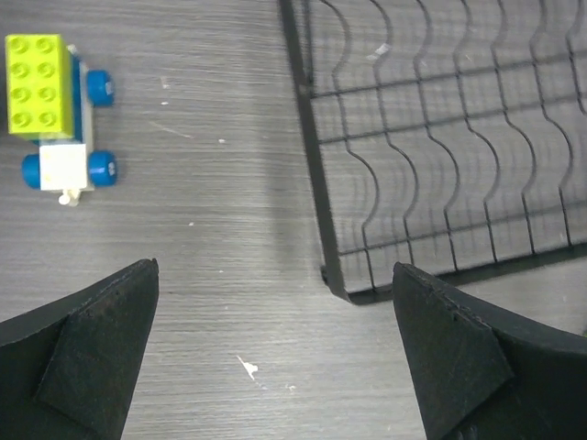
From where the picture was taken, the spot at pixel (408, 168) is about 341 mm away.
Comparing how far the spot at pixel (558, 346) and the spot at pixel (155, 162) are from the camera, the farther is the spot at pixel (155, 162).
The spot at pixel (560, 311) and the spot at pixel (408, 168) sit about 192 mm from each other.
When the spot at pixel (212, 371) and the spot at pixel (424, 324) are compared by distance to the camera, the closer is the spot at pixel (424, 324).
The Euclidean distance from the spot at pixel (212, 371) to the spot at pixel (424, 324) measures 245 mm.
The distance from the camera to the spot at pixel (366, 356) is 336 mm.
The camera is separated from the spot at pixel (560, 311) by 362 mm.
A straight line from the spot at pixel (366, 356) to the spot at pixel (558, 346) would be 284 mm long.
